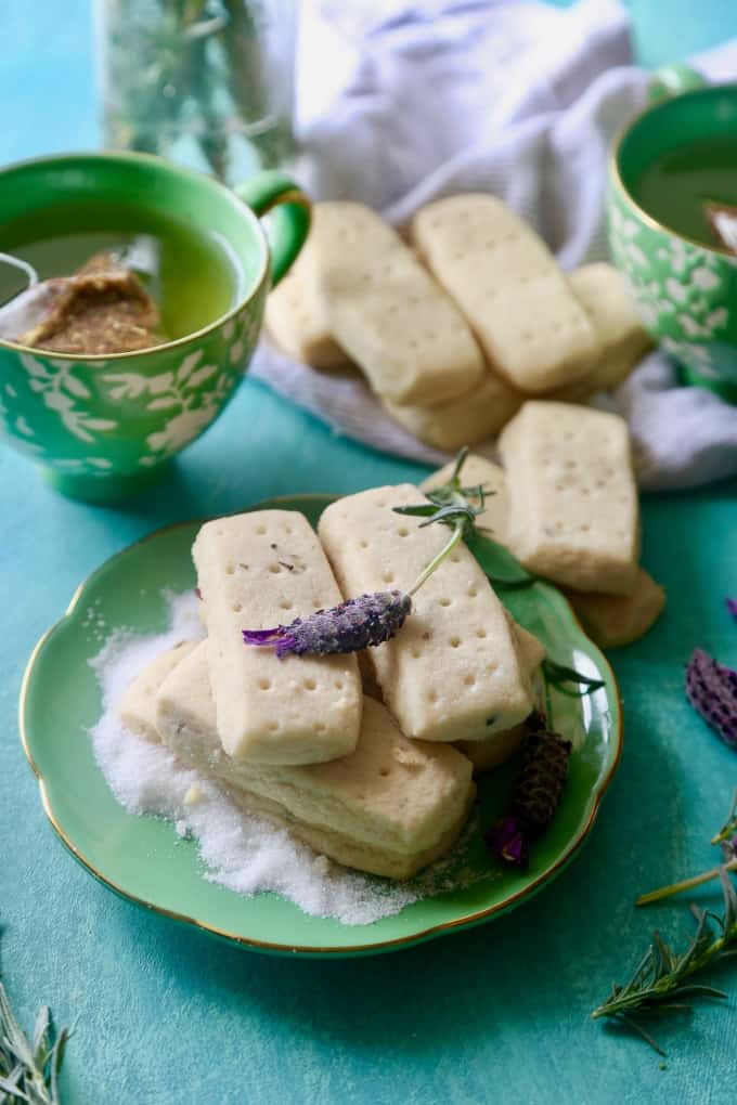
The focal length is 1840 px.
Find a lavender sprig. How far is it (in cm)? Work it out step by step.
Position in the image: (375, 605)
Endpoints: (280, 658), (483, 496)
Apparent span = sqrt((483 - 280)^2 + (658 - 496)^2) = 260 px
Real span ≈ 6.5 cm
Depth = focal length * real span / apparent span = 1840 * 6.5 / 260 = 46.0 cm
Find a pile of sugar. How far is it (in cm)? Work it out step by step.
Position in the image: (227, 824)
Endpoints: (91, 662), (379, 918)
Apparent span = sqrt((379 - 91)^2 + (918 - 662)^2) = 385 px
Real span ≈ 9.9 cm
Depth = focal length * real span / apparent span = 1840 * 9.9 / 385 = 47.3 cm
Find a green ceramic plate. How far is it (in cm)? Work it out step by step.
Position in the image: (179, 868)
Endpoints: (24, 735), (594, 815)
Apparent span = sqrt((594 - 24)^2 + (815 - 735)^2) = 576 px
Real span ≈ 14.9 cm
Depth = focal length * real span / apparent span = 1840 * 14.9 / 576 = 47.6 cm
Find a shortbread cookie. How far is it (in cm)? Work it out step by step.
Position in the image: (340, 793)
Endpoints: (157, 716), (460, 829)
Apparent span = sqrt((460 - 157)^2 + (829 - 716)^2) = 323 px
Real span ≈ 8.1 cm
Depth = focal length * real span / apparent span = 1840 * 8.1 / 323 = 46.1 cm
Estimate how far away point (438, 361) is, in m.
0.576
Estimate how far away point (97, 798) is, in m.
0.475
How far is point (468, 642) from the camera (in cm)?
47.0
